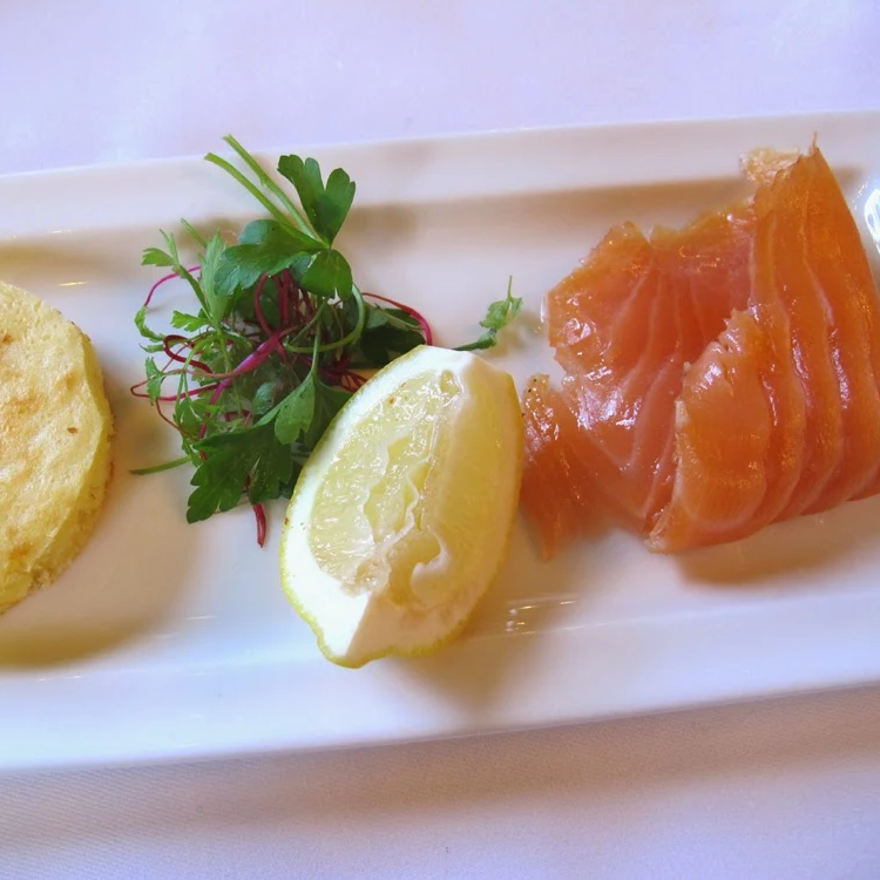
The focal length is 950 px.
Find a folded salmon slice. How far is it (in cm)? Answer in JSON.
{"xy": [721, 372], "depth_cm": 17.9}
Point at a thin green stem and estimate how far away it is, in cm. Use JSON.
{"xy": [271, 185], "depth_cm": 20.9}
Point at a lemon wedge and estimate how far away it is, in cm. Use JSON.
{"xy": [406, 508], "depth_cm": 17.3}
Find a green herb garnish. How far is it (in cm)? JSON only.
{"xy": [270, 337], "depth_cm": 20.2}
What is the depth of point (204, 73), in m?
0.260
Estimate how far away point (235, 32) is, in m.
0.267
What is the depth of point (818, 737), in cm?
18.4
